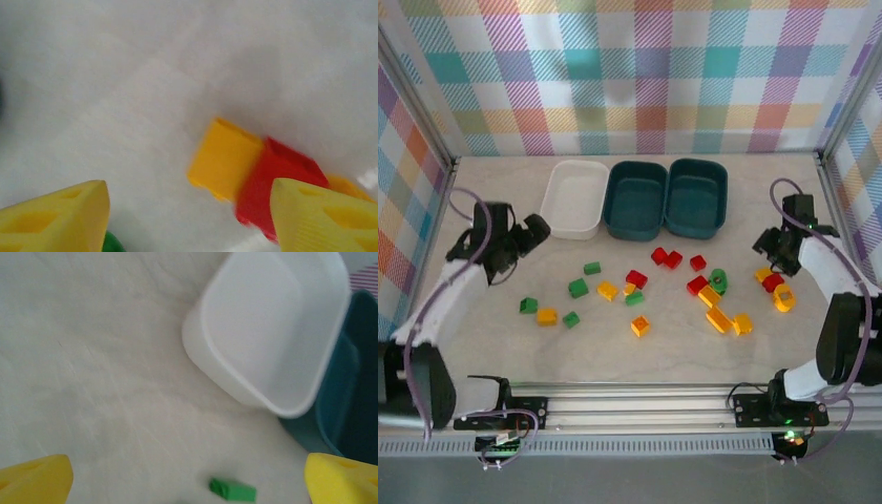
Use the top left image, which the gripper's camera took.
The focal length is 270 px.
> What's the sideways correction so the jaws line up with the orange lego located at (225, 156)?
right: 21 mm
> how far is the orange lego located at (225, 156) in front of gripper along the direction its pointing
52 mm
